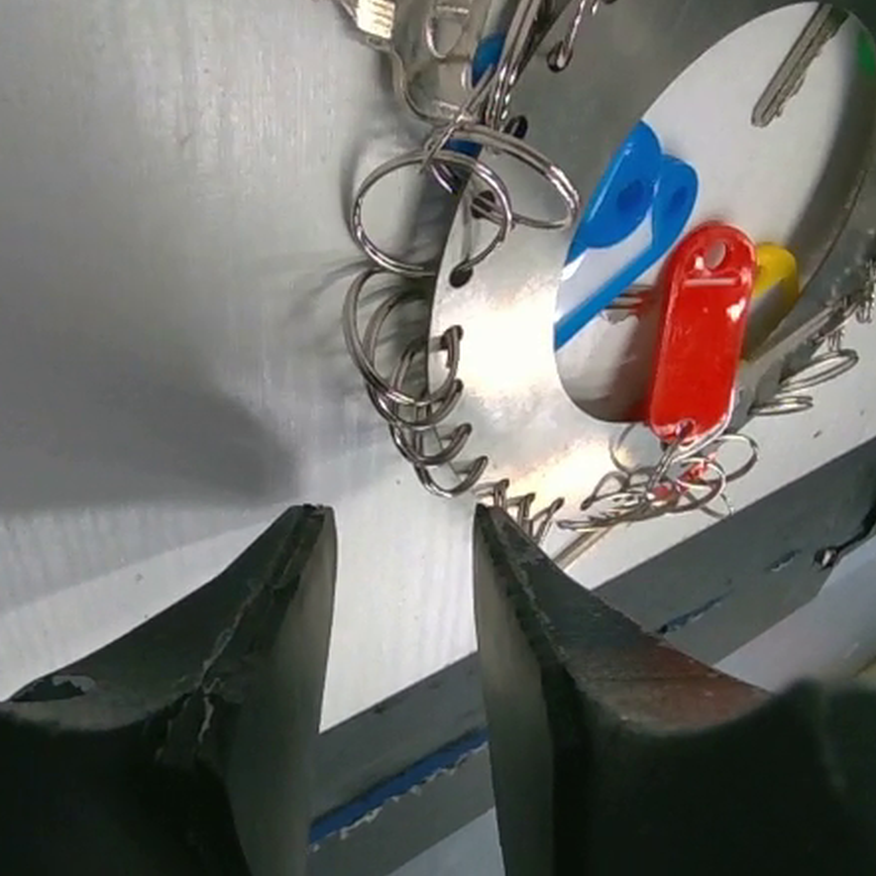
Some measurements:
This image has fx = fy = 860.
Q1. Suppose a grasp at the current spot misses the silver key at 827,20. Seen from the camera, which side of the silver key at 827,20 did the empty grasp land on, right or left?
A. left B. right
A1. A

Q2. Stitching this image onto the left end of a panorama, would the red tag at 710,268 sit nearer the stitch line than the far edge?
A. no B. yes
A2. B

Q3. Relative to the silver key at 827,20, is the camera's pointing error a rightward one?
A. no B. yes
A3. A

